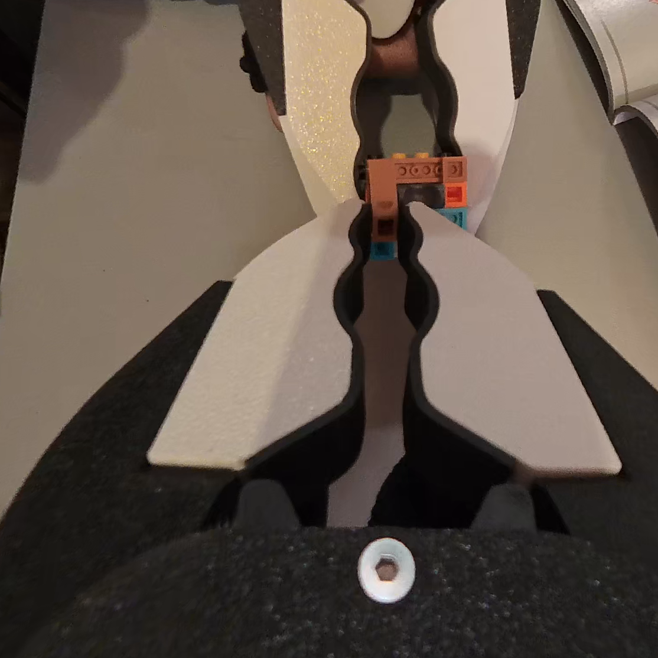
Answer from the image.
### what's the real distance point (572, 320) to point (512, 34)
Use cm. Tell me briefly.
Straight line: 11.0 cm.

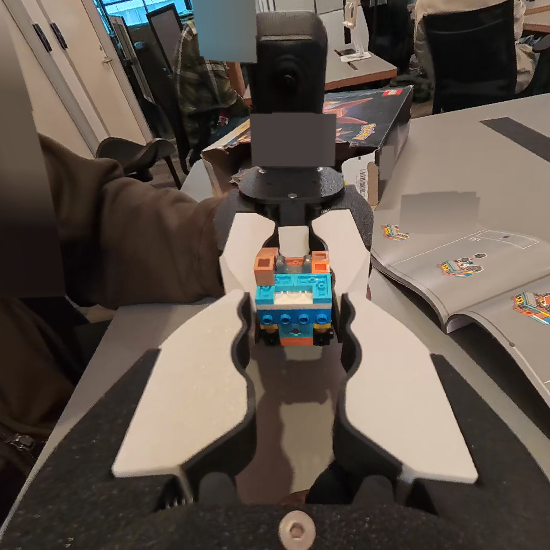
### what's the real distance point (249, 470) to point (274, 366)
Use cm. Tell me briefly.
Straight line: 8.3 cm.

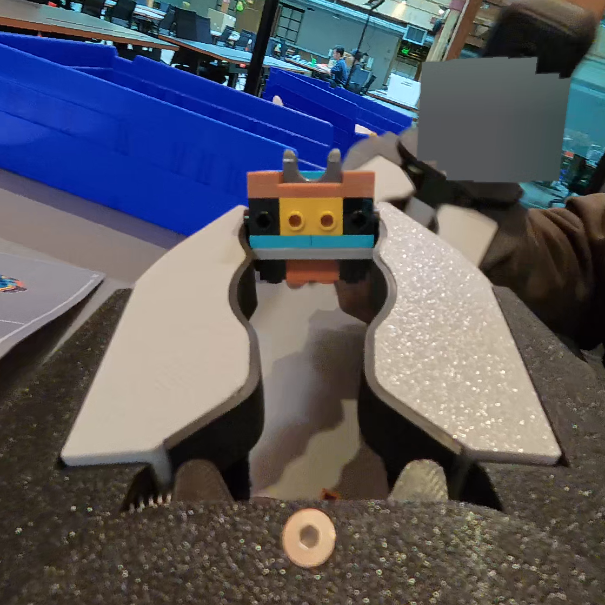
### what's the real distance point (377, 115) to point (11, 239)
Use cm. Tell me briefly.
Straight line: 87.7 cm.

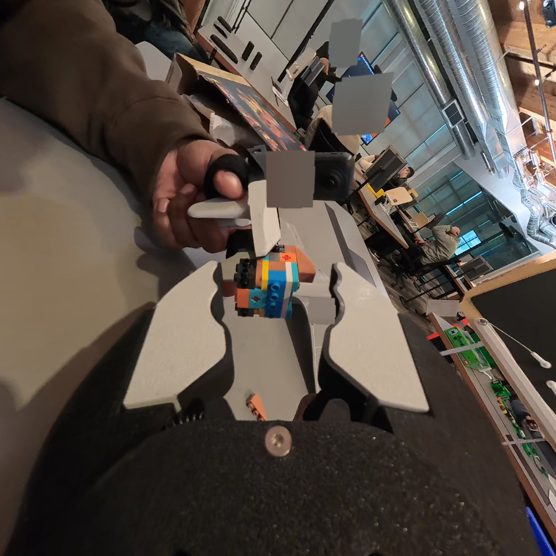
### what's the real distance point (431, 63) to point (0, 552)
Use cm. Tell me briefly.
Straight line: 712.7 cm.

